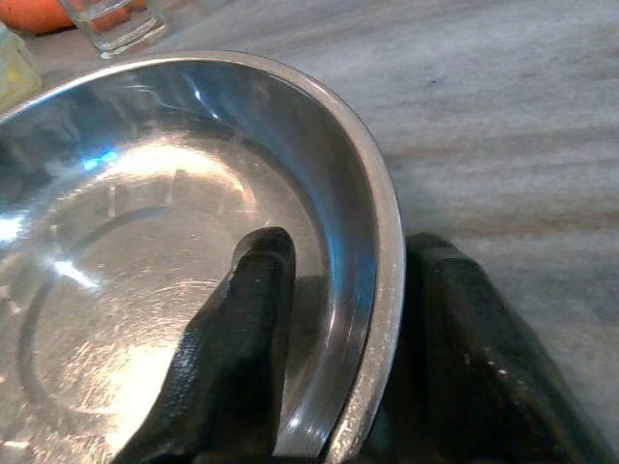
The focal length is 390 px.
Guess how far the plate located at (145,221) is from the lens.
146 mm
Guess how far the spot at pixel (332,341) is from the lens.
95 mm
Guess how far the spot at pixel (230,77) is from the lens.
130 mm
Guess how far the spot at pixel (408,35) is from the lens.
167 mm
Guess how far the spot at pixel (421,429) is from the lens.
72 mm
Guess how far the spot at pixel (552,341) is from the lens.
74 mm
